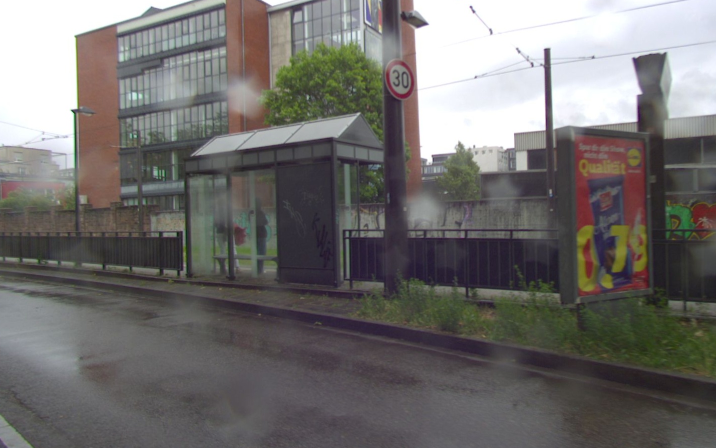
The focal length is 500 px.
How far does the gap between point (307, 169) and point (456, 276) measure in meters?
3.36

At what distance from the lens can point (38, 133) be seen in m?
24.9

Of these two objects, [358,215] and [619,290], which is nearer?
[619,290]

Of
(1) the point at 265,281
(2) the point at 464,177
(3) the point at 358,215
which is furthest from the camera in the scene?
(2) the point at 464,177

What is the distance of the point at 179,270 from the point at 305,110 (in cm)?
2094

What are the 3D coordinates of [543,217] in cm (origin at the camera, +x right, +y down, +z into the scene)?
(598, -21, 1560)

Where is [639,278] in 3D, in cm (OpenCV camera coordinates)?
(323, 61, 552)

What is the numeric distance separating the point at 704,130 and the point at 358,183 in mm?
16852

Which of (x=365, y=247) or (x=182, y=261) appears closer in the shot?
(x=365, y=247)

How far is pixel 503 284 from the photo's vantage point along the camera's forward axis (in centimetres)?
704

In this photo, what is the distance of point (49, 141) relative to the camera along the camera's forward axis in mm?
25267

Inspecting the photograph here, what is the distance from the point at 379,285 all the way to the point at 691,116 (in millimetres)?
17244

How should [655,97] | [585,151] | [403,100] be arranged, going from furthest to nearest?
[585,151] → [403,100] → [655,97]

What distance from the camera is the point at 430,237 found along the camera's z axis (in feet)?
25.2

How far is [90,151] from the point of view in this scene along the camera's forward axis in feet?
149

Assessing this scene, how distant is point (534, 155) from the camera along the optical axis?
72.6ft

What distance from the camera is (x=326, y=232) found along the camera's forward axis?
347 inches

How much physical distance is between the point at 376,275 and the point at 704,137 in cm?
1755

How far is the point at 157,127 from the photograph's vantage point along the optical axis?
41207mm

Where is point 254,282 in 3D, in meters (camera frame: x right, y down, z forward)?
(-2.06, 1.13, 10.18)

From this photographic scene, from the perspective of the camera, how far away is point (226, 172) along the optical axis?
33.9 feet

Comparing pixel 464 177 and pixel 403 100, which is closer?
pixel 403 100

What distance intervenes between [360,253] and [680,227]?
4735mm
